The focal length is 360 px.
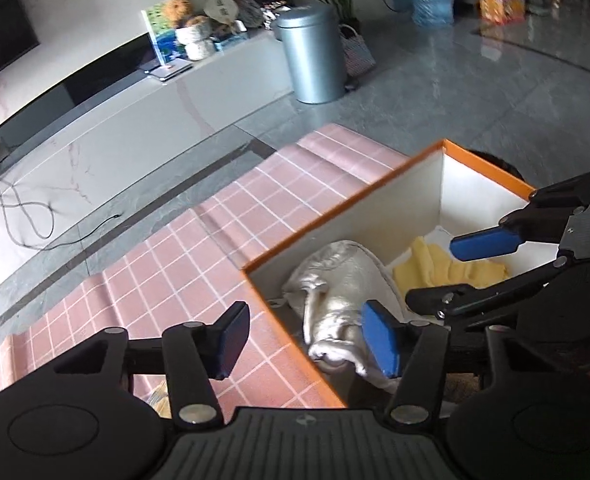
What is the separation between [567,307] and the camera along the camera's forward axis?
0.105m

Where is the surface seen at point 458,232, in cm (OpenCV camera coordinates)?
(17.2, -0.6, 35.4)

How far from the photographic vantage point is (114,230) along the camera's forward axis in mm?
1212

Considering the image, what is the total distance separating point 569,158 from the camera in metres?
0.933

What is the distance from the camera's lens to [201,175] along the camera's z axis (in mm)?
1301

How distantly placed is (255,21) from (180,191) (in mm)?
865

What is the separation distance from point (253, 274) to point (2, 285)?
1.533m

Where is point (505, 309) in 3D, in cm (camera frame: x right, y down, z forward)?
(8.7, 3.0, 13.1)

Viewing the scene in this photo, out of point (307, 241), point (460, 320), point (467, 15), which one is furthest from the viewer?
point (467, 15)

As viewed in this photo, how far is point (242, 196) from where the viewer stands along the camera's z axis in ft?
1.590

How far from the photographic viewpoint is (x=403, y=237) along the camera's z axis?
0.346 m

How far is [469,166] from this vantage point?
285 mm

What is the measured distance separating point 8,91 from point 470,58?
2.154m

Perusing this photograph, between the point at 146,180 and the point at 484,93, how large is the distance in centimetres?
144.9

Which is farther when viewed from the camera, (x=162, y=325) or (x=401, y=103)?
(x=401, y=103)

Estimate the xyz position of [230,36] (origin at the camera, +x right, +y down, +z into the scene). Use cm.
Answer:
(-28.6, -87.7, 136.6)

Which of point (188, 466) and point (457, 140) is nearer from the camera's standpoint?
point (188, 466)

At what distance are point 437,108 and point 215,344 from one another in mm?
1395

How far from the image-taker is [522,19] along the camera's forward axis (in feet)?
6.142

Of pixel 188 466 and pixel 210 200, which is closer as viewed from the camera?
pixel 188 466

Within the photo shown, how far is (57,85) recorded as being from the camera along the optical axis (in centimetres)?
116.4

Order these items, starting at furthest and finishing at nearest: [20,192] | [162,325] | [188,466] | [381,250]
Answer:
[20,192]
[162,325]
[381,250]
[188,466]

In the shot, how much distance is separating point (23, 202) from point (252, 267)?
4.359ft
